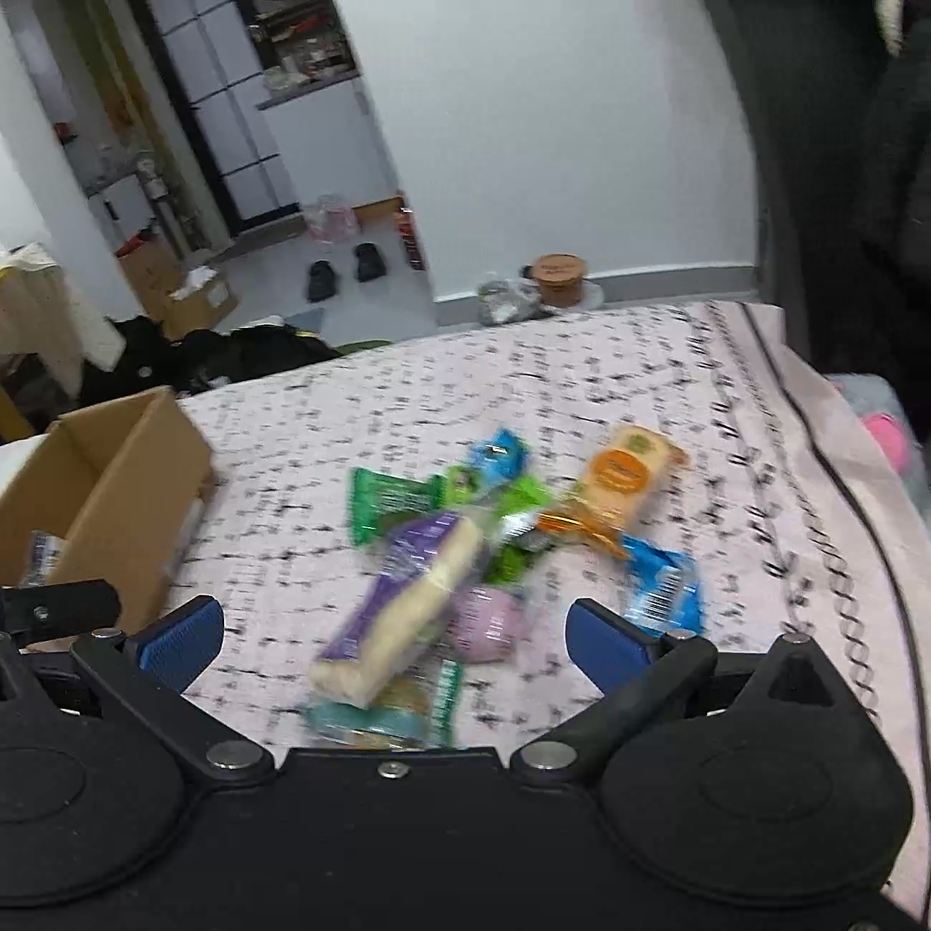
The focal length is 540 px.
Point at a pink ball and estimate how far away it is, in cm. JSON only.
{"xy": [486, 624], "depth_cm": 25.7}
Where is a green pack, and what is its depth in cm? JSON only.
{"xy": [389, 502], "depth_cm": 31.5}
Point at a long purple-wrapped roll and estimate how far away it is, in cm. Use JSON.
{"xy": [415, 602], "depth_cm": 25.3}
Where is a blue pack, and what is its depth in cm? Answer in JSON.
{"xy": [662, 595], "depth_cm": 21.6}
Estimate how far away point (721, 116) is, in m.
0.90
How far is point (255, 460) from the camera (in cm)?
46.2
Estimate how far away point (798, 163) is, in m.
0.21
